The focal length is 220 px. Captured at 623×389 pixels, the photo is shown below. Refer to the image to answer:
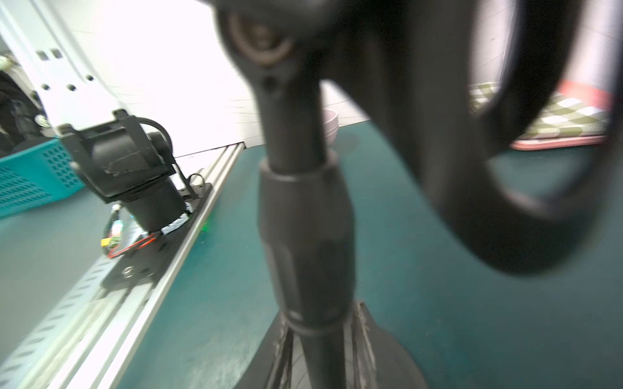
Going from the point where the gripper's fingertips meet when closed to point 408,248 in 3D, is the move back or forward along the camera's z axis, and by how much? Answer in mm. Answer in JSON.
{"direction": "forward", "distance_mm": 136}

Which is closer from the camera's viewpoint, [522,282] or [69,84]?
[522,282]

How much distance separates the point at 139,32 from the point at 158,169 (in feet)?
1.364

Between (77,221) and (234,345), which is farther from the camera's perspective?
(77,221)

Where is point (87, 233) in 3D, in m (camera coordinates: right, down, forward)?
(-0.392, 0.067, 0.373)

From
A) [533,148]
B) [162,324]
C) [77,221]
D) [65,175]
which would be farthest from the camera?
[65,175]

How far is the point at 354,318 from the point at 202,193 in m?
0.375

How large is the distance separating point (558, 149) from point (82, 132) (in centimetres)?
59.5

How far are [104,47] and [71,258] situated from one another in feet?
1.443

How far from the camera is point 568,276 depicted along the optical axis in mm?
179

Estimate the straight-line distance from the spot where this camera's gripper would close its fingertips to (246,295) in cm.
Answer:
15.3

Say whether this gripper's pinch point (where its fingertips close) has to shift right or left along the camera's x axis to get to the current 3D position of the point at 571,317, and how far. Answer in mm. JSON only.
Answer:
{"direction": "right", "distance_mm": 183}

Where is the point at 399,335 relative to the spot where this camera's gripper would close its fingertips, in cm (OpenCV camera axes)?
(6.3, 5.3, 7.2)

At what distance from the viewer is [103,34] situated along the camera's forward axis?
476 millimetres

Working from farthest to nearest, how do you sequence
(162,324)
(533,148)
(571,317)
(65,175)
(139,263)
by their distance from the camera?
(65,175) → (533,148) → (139,263) → (162,324) → (571,317)

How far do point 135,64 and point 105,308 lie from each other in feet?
1.672

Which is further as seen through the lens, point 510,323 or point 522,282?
point 522,282

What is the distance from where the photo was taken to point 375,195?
0.315 meters

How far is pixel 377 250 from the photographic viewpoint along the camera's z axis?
0.236m

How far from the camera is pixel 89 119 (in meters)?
0.228

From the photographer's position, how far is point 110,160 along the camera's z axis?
0.233 m

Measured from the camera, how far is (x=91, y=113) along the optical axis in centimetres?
22.8

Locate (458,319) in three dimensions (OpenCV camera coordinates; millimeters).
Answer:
(110, 93, 169)

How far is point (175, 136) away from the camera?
591 millimetres

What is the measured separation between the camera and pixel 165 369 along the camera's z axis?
180 mm

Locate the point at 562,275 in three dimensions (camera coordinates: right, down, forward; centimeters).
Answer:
(20.4, 6.5, 18.0)
